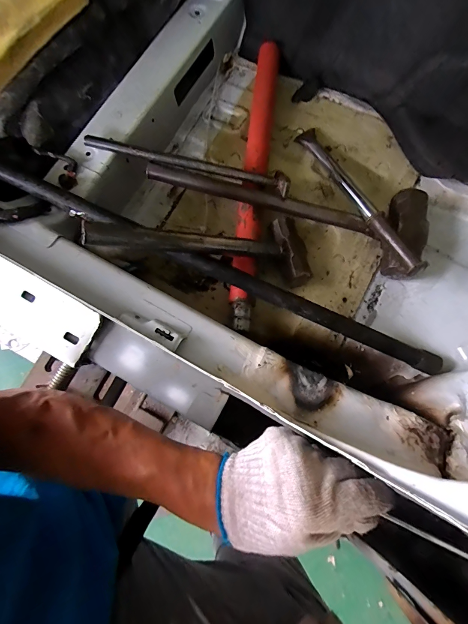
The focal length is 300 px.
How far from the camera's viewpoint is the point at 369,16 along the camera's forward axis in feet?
1.60

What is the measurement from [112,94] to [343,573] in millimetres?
1667

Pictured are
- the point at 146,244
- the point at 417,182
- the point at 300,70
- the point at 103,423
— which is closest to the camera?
the point at 103,423

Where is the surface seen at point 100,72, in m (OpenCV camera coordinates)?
(-0.210, -0.375, 0.470)

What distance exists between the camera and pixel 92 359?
1.256ft

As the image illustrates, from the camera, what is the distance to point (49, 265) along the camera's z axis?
389 millimetres

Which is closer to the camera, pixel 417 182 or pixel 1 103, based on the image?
pixel 1 103

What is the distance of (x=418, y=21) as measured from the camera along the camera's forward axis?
1.497ft

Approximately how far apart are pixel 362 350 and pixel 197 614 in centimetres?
38.7

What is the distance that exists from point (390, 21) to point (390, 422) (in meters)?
0.61

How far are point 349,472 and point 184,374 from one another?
0.21m

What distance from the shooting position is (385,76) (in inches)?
20.36

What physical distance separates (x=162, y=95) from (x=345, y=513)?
593 mm

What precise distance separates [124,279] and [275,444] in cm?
27.2

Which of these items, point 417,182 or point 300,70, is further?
point 300,70

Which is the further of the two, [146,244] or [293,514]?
[146,244]

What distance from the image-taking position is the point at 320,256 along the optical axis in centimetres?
49.7

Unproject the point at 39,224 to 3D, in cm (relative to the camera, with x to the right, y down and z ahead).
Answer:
(-26.9, -12.1, 41.5)

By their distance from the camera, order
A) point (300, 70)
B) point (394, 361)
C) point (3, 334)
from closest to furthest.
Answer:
point (394, 361), point (300, 70), point (3, 334)

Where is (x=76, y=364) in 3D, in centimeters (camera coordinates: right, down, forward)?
(-19.7, 6.5, 37.7)

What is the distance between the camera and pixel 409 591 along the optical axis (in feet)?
0.66

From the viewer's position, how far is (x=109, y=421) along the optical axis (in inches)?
11.32

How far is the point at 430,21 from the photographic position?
44.7cm
